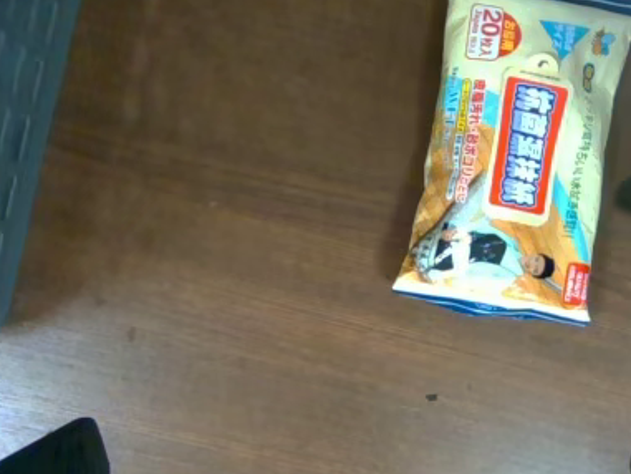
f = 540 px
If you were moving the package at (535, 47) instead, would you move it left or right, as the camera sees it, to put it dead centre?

left

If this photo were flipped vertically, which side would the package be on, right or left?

right

